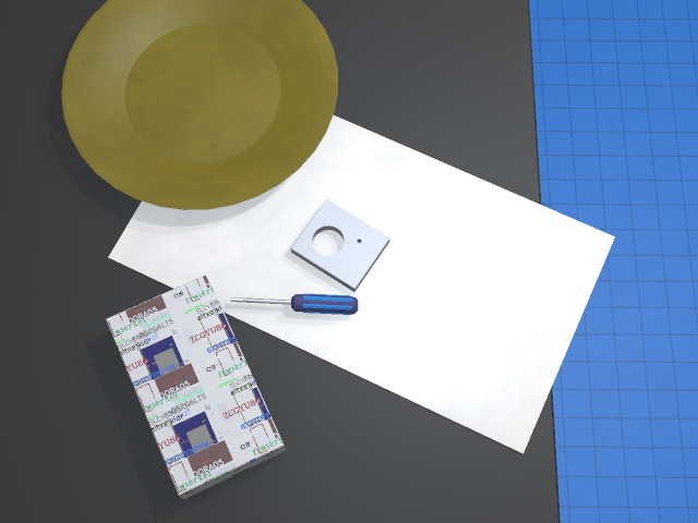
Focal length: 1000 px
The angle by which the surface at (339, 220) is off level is 0 degrees.
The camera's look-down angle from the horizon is 71 degrees.
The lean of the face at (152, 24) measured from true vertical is 72 degrees.
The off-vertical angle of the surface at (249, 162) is 72 degrees.
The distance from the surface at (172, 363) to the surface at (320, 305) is 12.8 cm.
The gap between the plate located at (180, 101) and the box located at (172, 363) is 6.0 cm.
